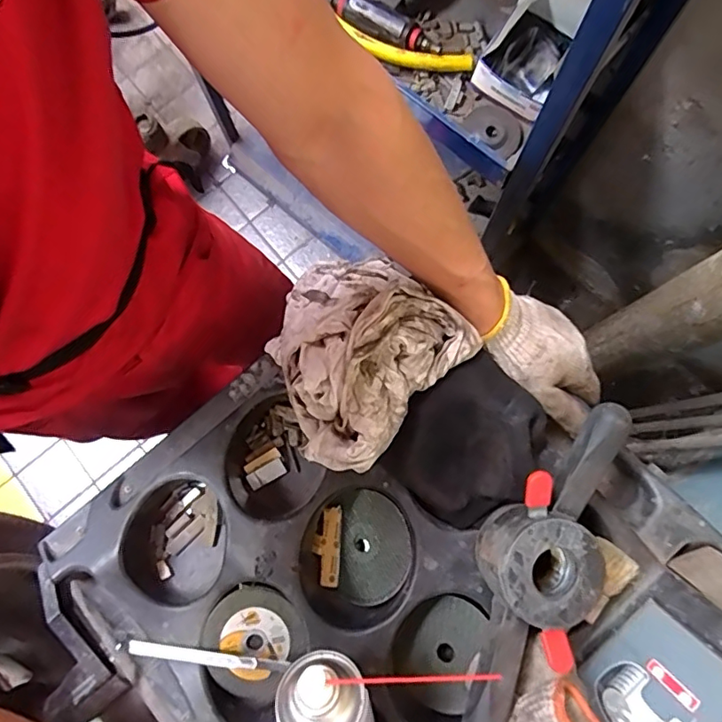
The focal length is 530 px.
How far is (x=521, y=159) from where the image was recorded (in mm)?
646

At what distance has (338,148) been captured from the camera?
13.37 inches

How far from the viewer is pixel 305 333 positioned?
1.652 feet

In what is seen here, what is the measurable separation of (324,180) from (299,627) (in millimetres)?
398

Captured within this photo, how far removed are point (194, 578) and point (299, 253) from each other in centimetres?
111.7

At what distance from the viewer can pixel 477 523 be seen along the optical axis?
0.466 m

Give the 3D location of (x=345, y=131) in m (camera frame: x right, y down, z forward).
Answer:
(-0.010, -0.143, 0.331)

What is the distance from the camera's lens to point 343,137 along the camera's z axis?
333 mm

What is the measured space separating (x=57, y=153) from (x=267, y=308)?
0.491 meters

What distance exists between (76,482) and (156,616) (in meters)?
1.074

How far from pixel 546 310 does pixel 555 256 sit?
3.267 ft

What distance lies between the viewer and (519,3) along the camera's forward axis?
0.734 m

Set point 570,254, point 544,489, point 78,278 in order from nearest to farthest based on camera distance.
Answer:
point 78,278 < point 544,489 < point 570,254

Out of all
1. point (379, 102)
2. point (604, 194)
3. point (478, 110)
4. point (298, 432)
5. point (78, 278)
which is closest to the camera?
point (379, 102)

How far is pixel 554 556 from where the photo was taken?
428 mm

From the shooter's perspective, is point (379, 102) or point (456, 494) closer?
point (379, 102)

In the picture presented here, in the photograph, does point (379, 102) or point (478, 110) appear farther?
point (478, 110)

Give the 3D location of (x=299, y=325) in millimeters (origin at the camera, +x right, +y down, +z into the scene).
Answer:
(-61, -35, 519)

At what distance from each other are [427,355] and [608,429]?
6.08 inches

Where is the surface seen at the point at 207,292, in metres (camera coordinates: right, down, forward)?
(-0.174, -0.078, 0.602)

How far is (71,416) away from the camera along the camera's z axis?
1.948 feet

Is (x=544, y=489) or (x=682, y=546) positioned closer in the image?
(x=544, y=489)

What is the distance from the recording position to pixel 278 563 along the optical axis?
0.471 meters
